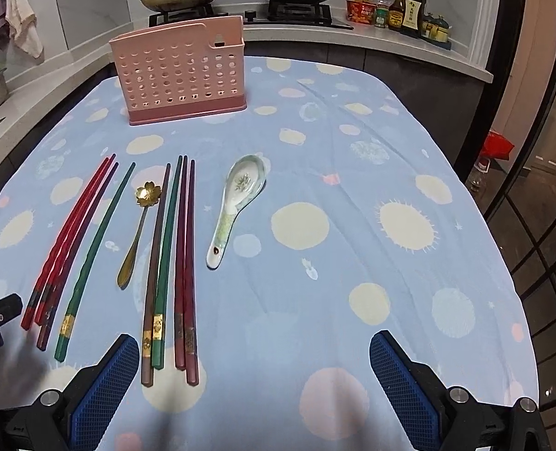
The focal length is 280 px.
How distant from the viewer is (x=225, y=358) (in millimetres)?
170

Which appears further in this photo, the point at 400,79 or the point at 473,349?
the point at 400,79

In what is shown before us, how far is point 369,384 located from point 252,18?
3.338 ft

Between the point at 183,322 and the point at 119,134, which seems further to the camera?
the point at 119,134

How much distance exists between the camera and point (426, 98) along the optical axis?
0.85m

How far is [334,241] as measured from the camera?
24.2cm

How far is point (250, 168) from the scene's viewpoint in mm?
301

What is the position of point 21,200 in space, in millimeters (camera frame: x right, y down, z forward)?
(-348, -48, 273)

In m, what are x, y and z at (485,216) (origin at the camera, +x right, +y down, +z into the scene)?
(0.842, -0.062, 0.934)

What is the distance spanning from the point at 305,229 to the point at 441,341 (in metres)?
0.15

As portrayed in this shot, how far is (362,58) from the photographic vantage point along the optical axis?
76.2cm

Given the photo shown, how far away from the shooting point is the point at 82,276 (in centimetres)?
20.4

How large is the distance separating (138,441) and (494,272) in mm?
341

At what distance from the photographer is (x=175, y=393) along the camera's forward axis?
15.1cm

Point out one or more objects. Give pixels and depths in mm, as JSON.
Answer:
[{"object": "pink holder", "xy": [181, 75], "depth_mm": 345}, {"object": "spotted tablecloth", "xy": [346, 280], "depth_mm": 216}]

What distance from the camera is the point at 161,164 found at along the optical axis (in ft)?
1.02

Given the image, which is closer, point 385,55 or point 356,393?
point 356,393

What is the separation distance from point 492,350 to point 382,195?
18.9 cm
